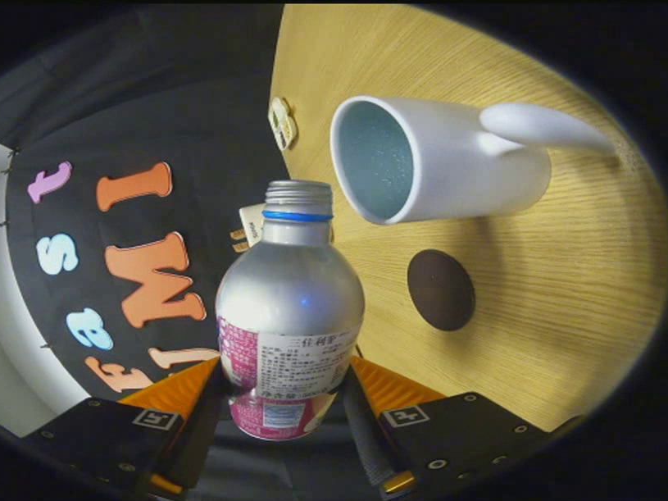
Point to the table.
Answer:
(561, 303)

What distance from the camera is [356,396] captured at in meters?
0.104

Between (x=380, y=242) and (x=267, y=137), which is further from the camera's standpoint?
(x=267, y=137)

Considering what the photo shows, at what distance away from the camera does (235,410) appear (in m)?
0.116

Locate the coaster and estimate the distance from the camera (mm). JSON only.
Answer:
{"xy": [442, 290], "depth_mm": 265}

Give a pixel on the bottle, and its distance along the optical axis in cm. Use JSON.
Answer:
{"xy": [289, 303], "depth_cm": 9.4}

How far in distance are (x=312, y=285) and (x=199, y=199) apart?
0.833 m

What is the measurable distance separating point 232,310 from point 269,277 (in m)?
0.021

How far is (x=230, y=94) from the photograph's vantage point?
0.757m

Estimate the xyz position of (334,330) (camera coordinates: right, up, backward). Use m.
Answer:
(0.001, -0.035, -0.100)

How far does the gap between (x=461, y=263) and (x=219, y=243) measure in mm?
771

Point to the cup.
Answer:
(438, 161)

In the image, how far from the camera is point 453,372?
25.9 centimetres

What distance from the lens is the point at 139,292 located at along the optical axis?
28.92 inches

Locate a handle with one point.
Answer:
(541, 128)

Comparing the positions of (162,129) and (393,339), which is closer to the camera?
(393,339)

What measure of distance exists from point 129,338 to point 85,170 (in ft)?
2.490

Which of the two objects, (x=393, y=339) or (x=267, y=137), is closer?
(x=393, y=339)

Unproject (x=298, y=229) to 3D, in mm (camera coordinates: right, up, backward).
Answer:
(-14, 10, -105)

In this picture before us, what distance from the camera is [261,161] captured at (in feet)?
2.746

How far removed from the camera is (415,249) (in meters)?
0.296

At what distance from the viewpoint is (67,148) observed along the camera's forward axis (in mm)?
559
